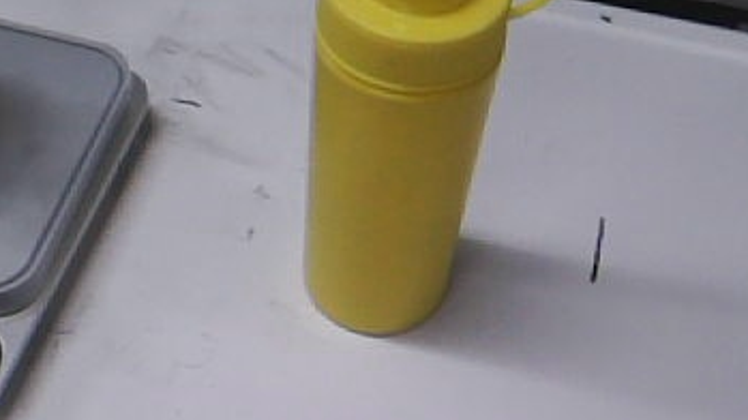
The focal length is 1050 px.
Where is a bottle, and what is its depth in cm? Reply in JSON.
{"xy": [414, 3], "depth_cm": 31.3}
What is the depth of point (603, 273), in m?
0.474
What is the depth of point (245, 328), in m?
0.449
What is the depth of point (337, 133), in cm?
34.6
